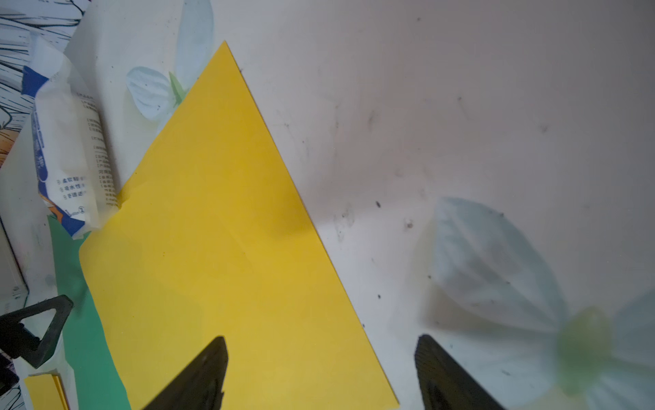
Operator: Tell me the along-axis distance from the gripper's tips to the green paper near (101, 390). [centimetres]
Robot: 11.5 cm.
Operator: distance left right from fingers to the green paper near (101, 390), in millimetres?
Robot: 304 mm left to line up with the green paper near (101, 390).
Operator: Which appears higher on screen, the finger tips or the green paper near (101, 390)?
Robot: In the frame, the finger tips appear higher than the green paper near (101, 390).
